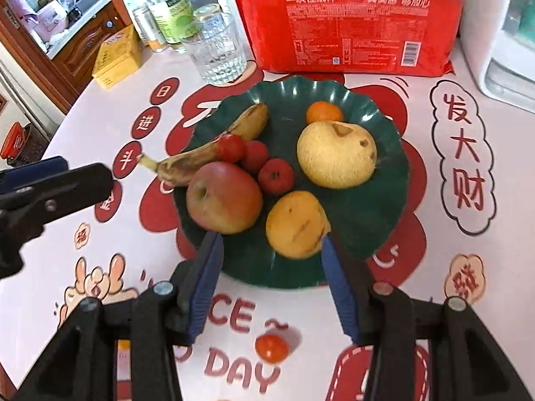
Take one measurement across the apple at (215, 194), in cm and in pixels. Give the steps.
Real size ≈ 6.9 cm
Edge pixels: (188, 186), (261, 210)
Size in the image = √((261 - 188)² + (210 - 186)²) = 77 px
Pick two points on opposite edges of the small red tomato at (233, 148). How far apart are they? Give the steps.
Real size ≈ 2.7 cm
Edge pixels: (216, 147), (245, 149)
Size in the image = √((245 - 216)² + (149 - 147)²) = 29 px
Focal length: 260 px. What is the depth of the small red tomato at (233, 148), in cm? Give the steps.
Distance from the camera = focal length × real size / size in the image = 260 × 2.7 / 29 = 24.2 cm
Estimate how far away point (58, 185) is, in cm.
8.2
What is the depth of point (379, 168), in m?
0.242
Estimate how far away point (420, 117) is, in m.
0.278
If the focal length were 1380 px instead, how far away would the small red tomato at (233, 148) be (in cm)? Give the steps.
Distance from the camera = focal length × real size / size in the image = 1380 × 2.7 / 29 = 128.5 cm
